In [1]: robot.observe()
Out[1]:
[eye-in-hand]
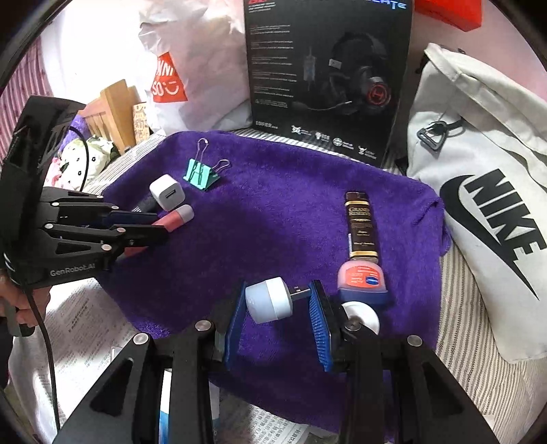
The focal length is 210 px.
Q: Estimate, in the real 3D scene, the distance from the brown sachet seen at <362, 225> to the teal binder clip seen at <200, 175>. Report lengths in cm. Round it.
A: 17 centimeters
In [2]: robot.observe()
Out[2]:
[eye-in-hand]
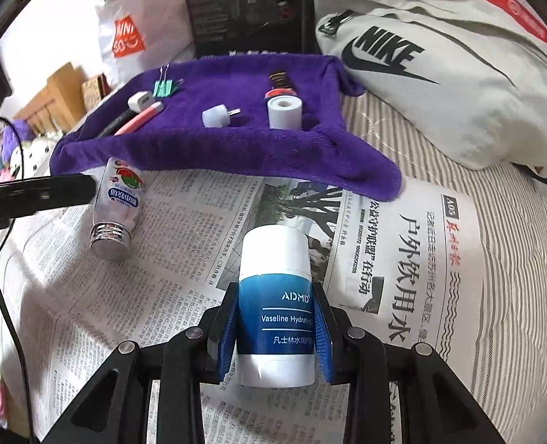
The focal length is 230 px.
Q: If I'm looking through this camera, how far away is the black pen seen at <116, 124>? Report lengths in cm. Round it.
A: 24 centimeters
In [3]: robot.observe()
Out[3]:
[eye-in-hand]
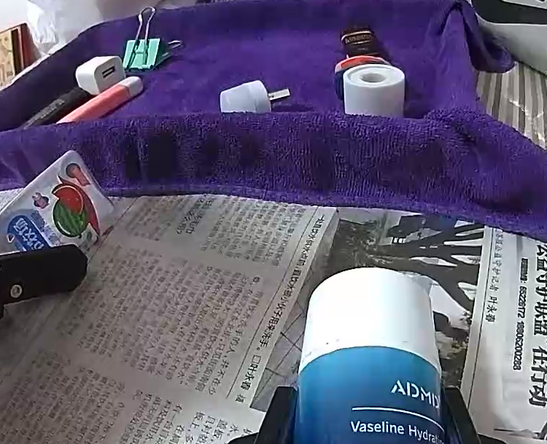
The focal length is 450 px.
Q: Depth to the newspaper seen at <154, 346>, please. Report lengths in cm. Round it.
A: 15 centimeters
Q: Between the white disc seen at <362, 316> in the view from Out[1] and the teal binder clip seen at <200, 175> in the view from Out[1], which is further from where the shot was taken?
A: The teal binder clip
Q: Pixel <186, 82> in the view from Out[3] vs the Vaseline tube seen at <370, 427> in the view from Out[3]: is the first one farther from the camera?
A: Yes
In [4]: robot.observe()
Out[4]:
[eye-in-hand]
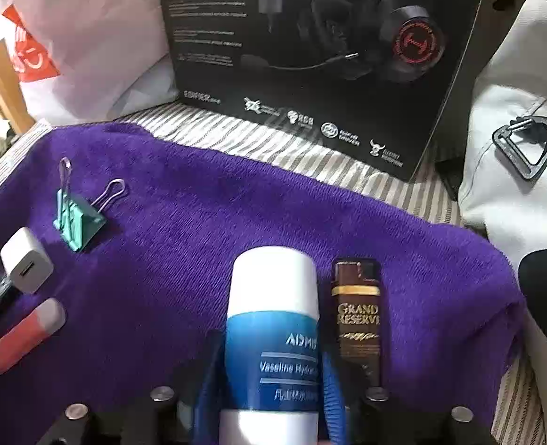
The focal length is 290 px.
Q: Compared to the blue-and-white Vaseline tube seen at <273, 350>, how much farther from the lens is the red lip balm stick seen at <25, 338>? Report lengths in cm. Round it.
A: 2 centimeters
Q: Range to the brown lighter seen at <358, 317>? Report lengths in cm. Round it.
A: 12 centimeters
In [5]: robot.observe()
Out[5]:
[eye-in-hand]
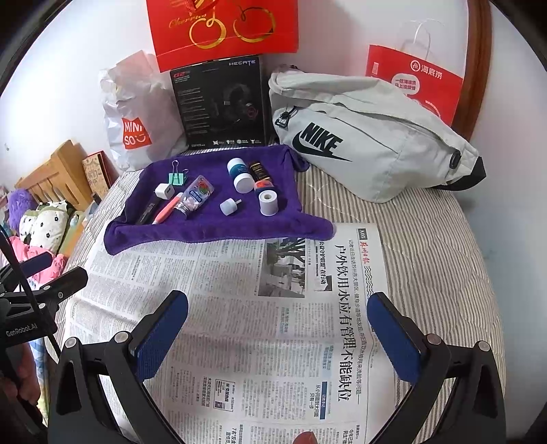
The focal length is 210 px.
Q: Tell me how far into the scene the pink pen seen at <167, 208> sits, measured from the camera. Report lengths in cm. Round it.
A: 36 centimeters
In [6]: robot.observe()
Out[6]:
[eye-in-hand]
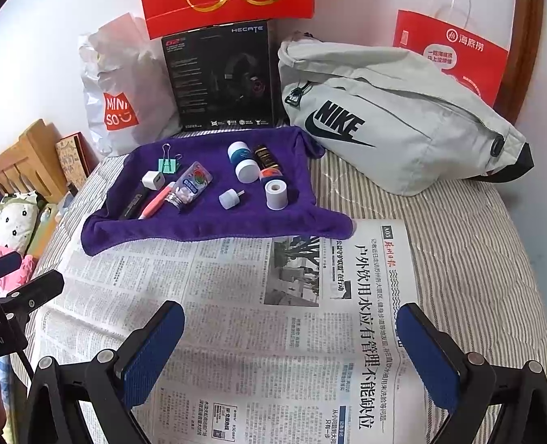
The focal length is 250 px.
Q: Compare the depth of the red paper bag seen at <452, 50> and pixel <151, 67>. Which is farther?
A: Pixel <151, 67>
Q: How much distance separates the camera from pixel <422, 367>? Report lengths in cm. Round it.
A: 7 centimeters
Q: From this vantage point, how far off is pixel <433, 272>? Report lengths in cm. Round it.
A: 27 centimeters
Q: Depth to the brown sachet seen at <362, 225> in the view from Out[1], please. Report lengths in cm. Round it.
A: 17 centimeters
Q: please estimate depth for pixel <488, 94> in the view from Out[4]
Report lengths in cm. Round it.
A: 13 centimeters
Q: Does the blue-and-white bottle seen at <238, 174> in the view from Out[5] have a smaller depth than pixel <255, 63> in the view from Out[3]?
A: No
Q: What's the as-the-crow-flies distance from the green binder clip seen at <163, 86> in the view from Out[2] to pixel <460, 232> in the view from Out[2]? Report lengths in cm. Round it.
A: 39 centimeters
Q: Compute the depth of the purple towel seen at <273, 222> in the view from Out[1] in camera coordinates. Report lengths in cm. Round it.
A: 19 centimeters
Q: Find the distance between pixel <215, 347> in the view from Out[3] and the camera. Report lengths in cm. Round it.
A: 14 centimeters
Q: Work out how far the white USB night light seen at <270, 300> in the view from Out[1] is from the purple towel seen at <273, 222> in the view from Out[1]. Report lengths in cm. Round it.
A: 9 centimeters
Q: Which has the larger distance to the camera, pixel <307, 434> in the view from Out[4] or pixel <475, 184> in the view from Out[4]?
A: Pixel <475, 184> in the view from Out[4]
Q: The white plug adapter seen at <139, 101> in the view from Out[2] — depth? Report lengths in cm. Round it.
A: 24 centimeters
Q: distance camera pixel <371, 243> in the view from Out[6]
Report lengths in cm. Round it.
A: 30 centimeters
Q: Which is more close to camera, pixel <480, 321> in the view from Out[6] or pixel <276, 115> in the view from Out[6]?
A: Pixel <480, 321> in the view from Out[6]
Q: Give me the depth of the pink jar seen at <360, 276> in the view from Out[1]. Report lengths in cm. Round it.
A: 13 centimeters
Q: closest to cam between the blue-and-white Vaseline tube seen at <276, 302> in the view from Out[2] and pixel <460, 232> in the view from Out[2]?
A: The blue-and-white Vaseline tube seen at <276, 302> in the view from Out[2]
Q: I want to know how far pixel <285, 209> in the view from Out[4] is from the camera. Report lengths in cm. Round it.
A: 15 centimeters
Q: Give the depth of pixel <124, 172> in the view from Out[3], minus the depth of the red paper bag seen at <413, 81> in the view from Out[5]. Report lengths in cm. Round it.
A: -8 centimeters
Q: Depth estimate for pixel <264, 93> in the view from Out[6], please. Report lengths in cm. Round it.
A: 44 centimeters
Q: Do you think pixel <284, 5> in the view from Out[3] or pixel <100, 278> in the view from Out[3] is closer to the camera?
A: Pixel <100, 278> in the view from Out[3]
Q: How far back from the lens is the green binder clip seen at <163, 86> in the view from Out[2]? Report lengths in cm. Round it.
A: 27 centimeters
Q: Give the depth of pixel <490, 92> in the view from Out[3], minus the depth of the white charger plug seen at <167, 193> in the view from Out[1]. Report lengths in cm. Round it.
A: 7 centimeters
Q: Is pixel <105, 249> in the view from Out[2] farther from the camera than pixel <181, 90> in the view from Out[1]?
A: No
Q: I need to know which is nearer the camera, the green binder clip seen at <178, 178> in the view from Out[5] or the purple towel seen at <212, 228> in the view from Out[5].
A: The purple towel
